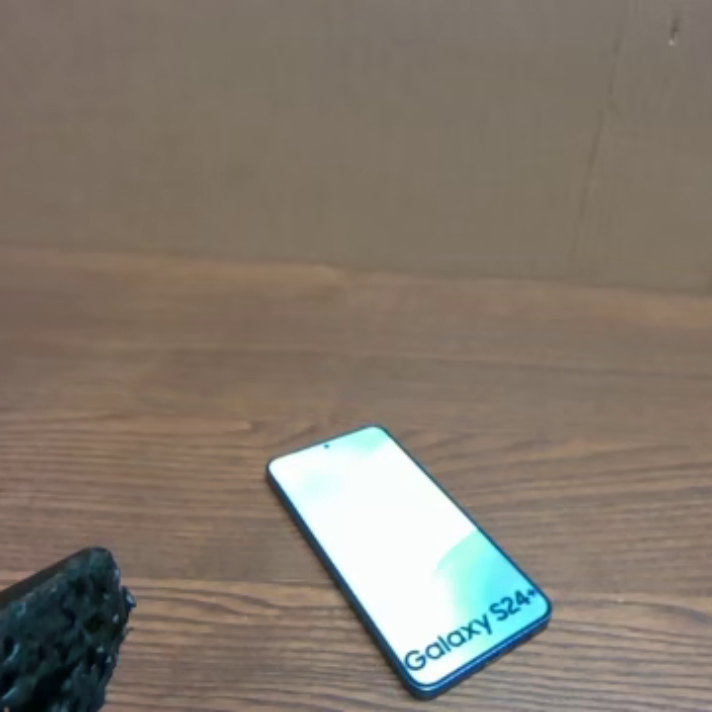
how far ahead of the gripper tips is the phone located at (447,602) along its axis
(Unit: cm) -> 13.6
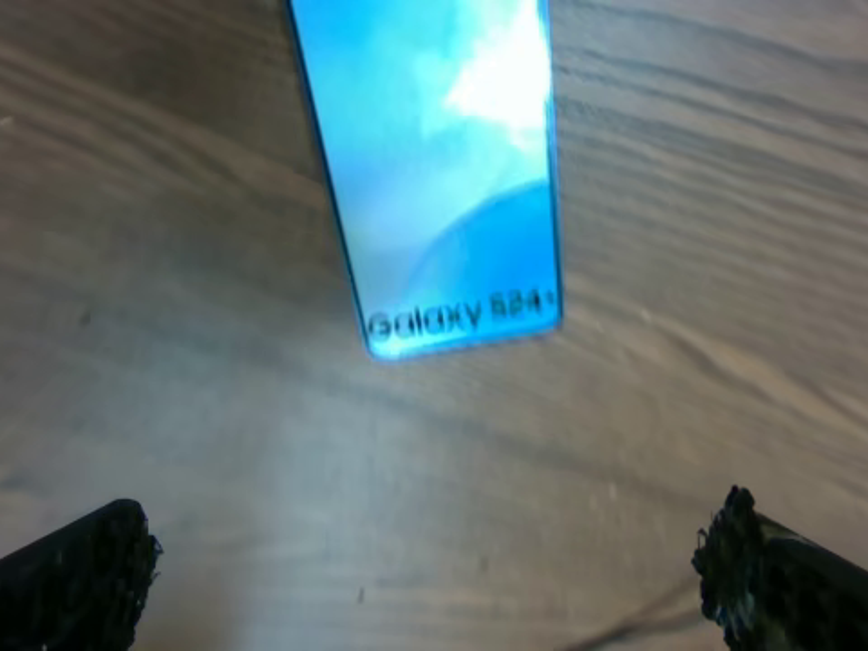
how far ahead of the gripper tips is the phone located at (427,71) along its axis
(Unit: cm) -> 12.3
